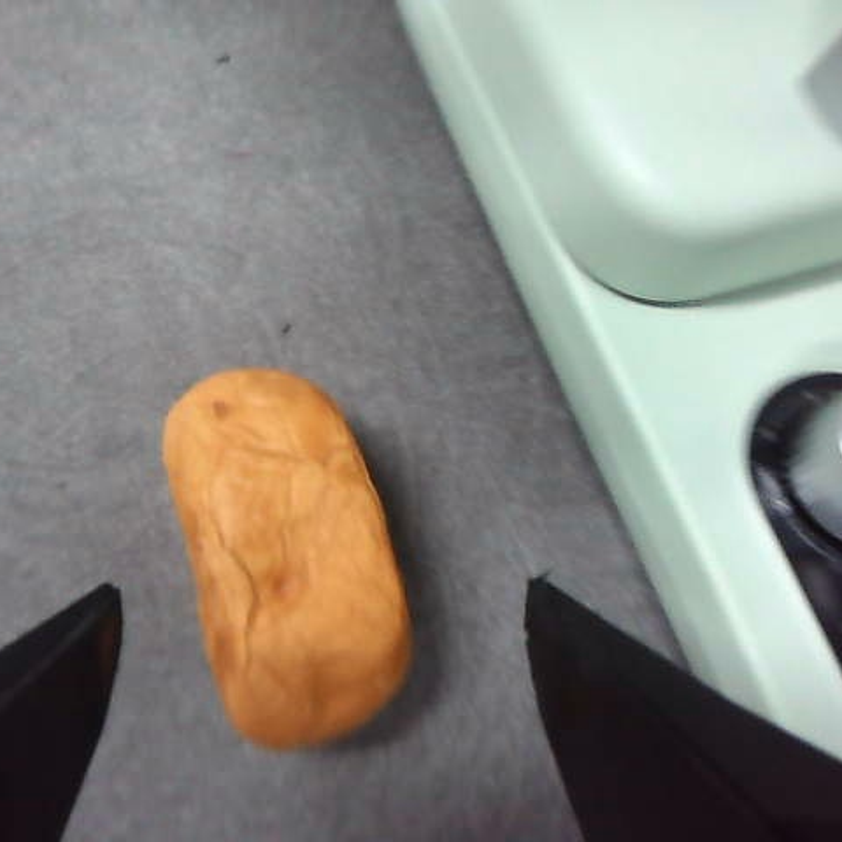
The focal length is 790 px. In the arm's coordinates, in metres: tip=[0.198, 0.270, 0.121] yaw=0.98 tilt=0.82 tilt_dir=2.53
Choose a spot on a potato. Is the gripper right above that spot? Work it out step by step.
Potato: pixel (286, 555)
Where the gripper would land: (317, 657)
Offset right in the image ≈ -0.008 m
Offset up in the image ≈ 0.021 m
Image right, in the arm's axes = (cos(yaw), sin(yaw)) = (cos(0.98), sin(0.98)) = (0.557, 0.830)
Image up, in the arm's axes = (-sin(yaw), cos(yaw)) = (-0.830, 0.557)
Move = offset right * image right + offset up * image up = -0.008 * (0.557, 0.830) + 0.021 * (-0.830, 0.557) = (-0.022, 0.005) m
New position = tip + move = (0.198, 0.270) + (-0.022, 0.005) = (0.176, 0.275) m
Length of the move = sqrt((-0.022)^2 + 0.005^2) = 0.023 m
Lined up (within 0.02 m)? 0.023 >= 0.02, so no
